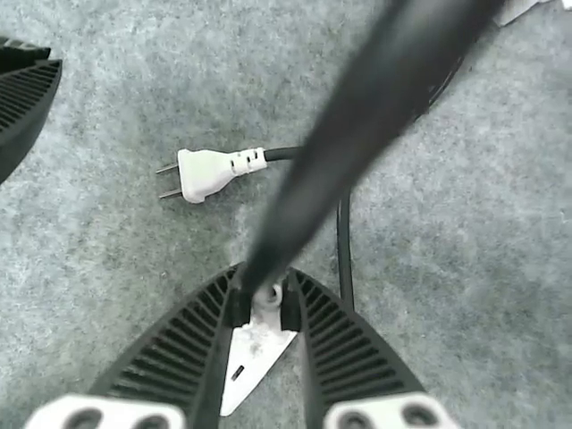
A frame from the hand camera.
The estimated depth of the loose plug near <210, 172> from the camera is 17.3 cm.
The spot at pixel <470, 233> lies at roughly 16.5 cm from the camera.
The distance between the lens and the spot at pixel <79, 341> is 18.2 cm.
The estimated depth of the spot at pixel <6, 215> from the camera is 19.5 cm.
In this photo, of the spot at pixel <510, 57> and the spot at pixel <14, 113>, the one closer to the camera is the spot at pixel <14, 113>.
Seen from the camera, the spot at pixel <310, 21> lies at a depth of 18.4 cm.
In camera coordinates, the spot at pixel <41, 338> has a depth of 18.5 cm.
